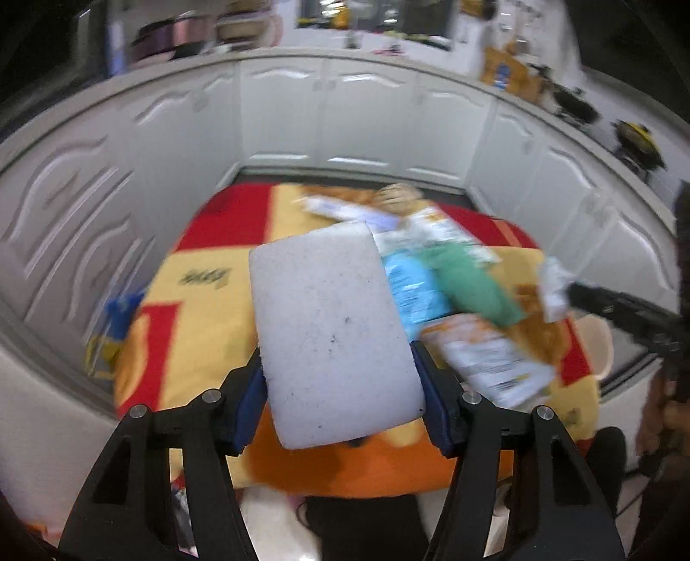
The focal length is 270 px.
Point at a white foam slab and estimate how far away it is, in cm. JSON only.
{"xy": [332, 328], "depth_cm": 10.3}
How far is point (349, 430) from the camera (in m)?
0.087
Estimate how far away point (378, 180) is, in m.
1.477
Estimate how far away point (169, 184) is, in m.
0.677
